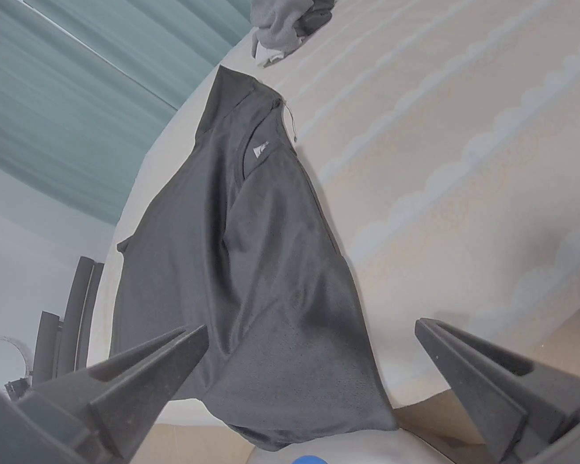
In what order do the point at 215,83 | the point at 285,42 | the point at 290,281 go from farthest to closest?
1. the point at 215,83
2. the point at 285,42
3. the point at 290,281

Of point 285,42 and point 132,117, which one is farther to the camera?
point 132,117

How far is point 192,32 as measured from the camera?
1.07 m

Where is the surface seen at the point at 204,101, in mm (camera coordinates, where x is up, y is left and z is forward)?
(448, 305, 697)

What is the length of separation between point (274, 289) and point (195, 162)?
34.5 centimetres

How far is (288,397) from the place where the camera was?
0.431ft

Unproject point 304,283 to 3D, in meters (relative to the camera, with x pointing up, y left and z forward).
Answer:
(-0.036, -0.010, 0.157)

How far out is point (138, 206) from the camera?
0.75 m

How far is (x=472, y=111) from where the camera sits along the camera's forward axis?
111 mm

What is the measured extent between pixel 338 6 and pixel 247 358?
60.3cm

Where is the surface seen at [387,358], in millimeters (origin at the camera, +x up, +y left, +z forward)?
(-69, -52, 110)

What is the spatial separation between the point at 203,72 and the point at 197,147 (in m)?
1.31

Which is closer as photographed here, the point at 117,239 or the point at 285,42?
the point at 285,42

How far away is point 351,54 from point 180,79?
1587 mm

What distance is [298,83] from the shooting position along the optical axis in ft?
0.94

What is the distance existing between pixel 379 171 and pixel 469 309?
4.09 inches

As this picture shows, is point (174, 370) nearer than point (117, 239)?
Yes

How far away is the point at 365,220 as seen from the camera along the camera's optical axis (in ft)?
0.48

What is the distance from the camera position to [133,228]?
662 mm

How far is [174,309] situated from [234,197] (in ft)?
0.54

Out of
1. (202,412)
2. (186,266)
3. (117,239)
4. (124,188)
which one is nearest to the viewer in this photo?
(202,412)

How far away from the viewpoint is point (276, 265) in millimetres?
182

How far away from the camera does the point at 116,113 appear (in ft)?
4.45
